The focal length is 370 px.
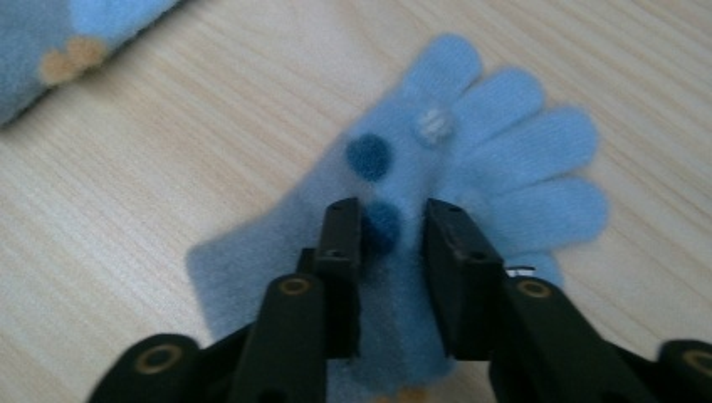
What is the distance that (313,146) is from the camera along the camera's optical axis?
0.386 ft

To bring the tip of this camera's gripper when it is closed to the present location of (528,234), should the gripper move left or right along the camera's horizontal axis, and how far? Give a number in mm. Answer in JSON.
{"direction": "right", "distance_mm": 38}

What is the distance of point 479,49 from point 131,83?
117mm

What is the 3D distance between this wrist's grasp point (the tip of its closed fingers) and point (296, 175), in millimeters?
32

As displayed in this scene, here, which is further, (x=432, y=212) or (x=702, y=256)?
(x=702, y=256)

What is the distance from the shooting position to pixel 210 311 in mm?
94

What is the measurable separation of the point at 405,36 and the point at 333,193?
2.62 inches

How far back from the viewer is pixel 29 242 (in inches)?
4.41

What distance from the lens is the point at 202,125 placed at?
0.388 feet

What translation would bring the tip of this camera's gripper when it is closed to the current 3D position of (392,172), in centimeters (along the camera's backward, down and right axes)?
(1.9, -1.4, 0.1)

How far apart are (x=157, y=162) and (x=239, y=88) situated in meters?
0.036

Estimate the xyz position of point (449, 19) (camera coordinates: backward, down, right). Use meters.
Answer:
(-0.125, -0.063, 0.032)

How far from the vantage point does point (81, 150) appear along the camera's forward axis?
11.7 centimetres

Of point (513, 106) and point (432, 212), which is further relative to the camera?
point (513, 106)

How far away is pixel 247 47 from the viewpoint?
123 mm

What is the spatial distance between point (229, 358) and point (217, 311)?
3.1 cm

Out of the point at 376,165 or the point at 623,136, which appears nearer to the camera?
the point at 376,165

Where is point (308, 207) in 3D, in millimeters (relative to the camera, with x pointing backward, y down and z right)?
(-94, 2, -12)

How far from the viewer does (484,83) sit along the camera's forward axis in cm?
11.7

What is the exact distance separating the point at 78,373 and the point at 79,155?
0.067 m

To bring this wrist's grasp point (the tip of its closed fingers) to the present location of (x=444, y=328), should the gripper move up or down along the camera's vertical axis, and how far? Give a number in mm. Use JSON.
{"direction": "down", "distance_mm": 20}

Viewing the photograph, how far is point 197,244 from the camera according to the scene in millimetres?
112

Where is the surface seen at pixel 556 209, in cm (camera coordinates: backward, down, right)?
(-11.1, 0.2, 6.1)

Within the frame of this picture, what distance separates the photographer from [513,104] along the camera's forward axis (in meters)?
0.114

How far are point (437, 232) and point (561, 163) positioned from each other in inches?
2.35
